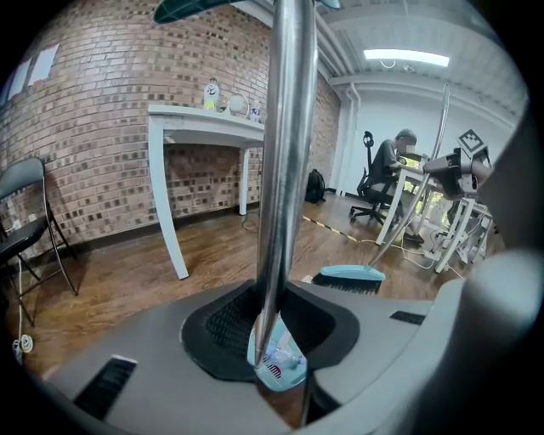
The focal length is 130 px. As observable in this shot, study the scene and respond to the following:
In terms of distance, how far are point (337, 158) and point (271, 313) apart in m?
3.595

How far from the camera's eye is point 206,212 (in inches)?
44.82

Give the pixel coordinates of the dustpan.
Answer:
[276,364]

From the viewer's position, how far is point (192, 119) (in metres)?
0.372

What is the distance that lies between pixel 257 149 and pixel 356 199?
273.0 cm

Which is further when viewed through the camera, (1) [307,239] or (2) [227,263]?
(1) [307,239]

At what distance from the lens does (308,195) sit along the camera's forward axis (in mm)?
2084

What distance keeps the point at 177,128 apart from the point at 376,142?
3.397 m

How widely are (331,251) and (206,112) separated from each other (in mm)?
1119

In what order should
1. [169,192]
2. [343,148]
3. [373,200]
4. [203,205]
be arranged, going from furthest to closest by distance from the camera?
1. [343,148]
2. [373,200]
3. [203,205]
4. [169,192]

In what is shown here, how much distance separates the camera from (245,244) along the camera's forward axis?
912mm

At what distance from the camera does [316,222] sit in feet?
4.546

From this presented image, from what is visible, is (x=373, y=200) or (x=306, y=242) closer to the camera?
(x=306, y=242)

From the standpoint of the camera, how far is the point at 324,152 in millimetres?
2419

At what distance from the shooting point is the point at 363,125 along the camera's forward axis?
6.961 feet

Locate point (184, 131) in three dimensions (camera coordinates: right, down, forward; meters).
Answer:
(-0.331, -0.324, 0.401)

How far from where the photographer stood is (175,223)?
0.960m

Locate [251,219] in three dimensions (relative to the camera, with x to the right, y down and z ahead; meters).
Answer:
(-0.171, 0.064, 1.289)
